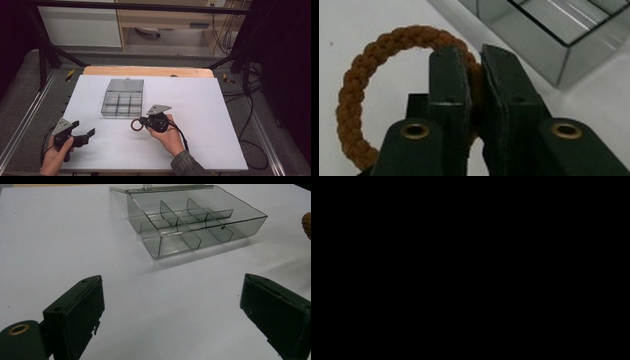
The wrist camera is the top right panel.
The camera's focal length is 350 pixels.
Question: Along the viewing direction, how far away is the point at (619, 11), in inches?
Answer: The camera is 6.3 inches from the point at (619, 11).

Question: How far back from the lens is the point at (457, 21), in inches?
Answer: 8.6 inches, roughly.

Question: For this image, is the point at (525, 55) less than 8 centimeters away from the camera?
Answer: no

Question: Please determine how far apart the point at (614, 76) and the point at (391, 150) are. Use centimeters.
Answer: About 16.0 centimeters apart.

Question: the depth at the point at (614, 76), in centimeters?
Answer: Approximately 19.5 centimeters.

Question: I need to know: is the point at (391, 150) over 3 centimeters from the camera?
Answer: yes

